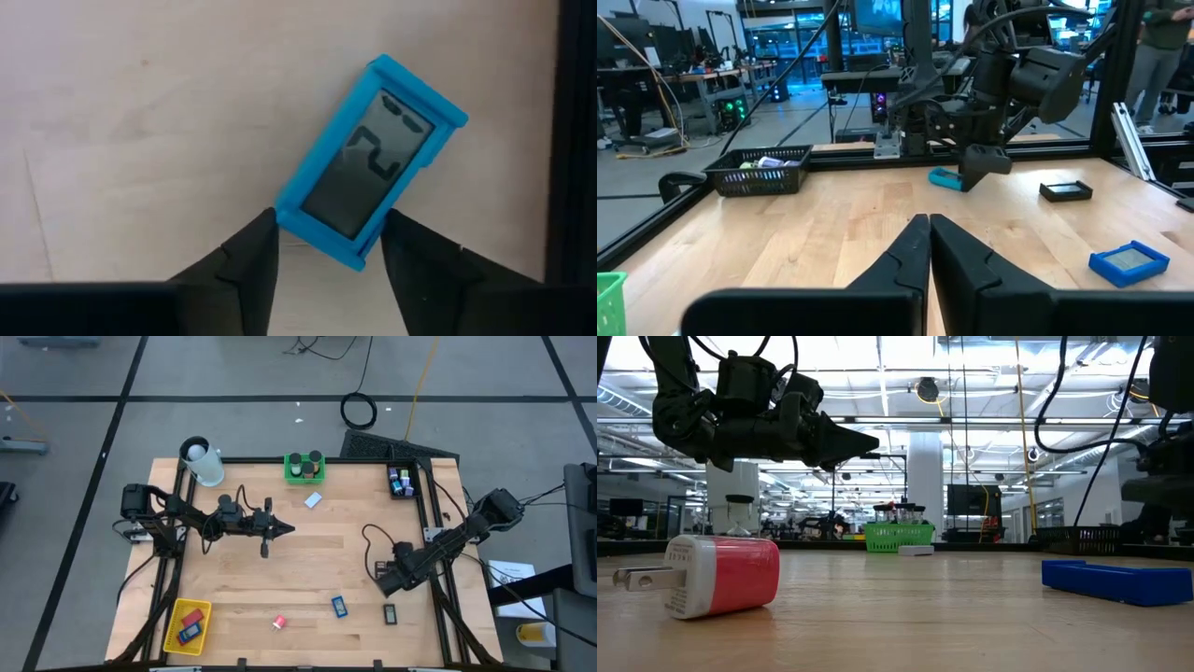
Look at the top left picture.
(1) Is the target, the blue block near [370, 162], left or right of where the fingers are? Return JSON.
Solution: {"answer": "right"}
